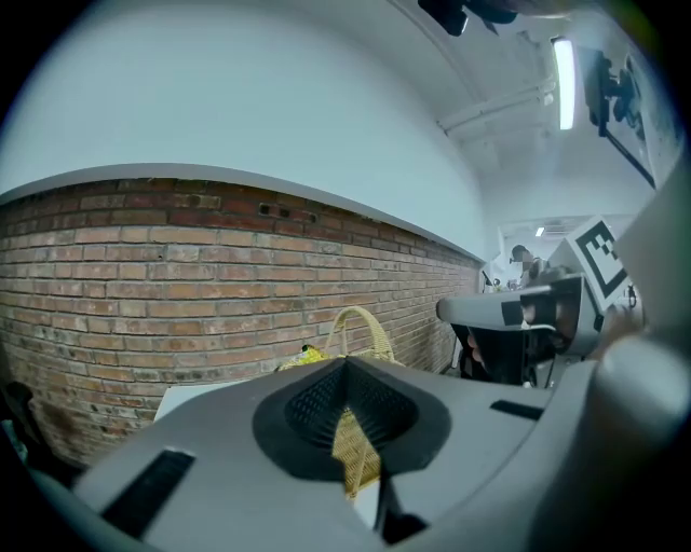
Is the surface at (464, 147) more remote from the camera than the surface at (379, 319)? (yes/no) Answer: yes
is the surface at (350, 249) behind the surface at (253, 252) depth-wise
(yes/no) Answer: yes
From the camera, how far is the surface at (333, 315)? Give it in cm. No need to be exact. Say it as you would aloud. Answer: seventy centimetres
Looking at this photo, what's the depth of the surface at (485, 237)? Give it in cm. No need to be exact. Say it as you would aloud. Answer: two hundred sixteen centimetres
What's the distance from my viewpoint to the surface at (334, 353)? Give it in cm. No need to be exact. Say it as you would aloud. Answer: seventy-one centimetres
